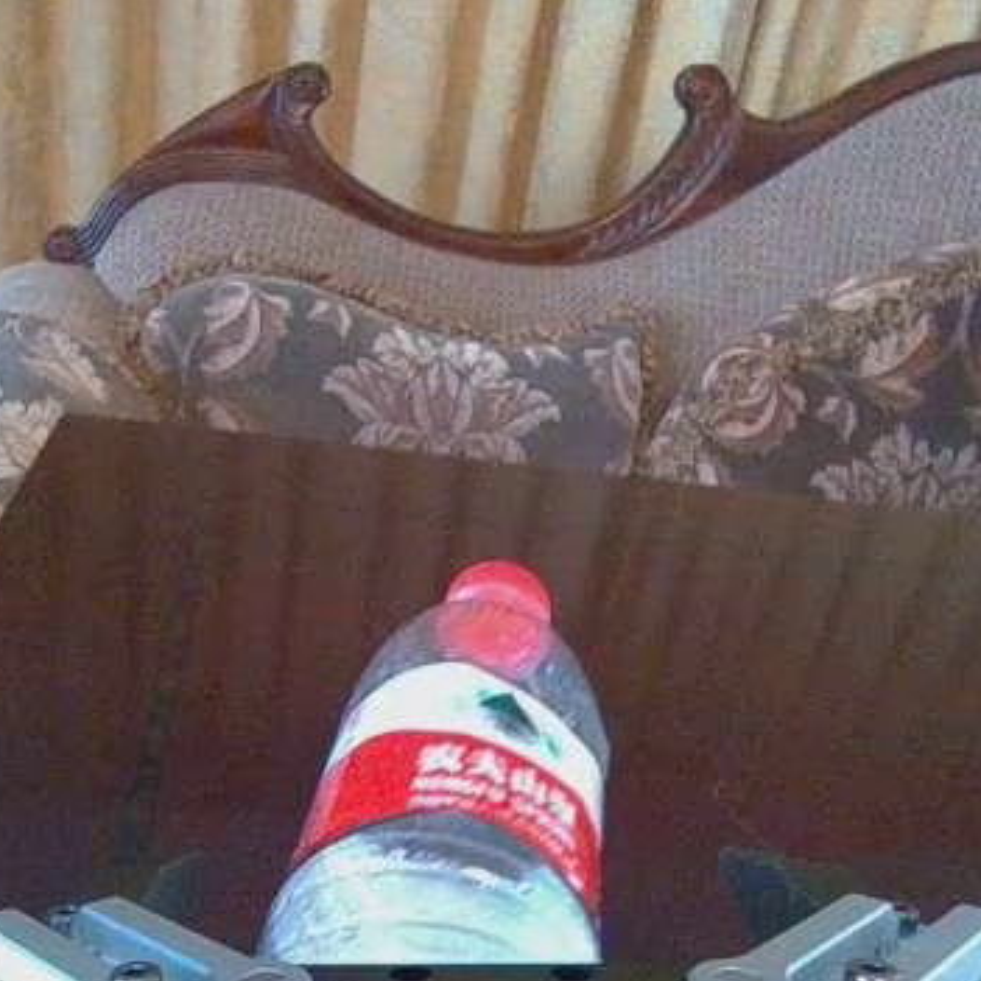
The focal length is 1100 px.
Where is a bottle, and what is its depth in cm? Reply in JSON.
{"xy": [451, 839], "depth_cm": 19.8}
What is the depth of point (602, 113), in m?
1.99
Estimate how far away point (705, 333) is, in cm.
158.8
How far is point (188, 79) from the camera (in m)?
1.94
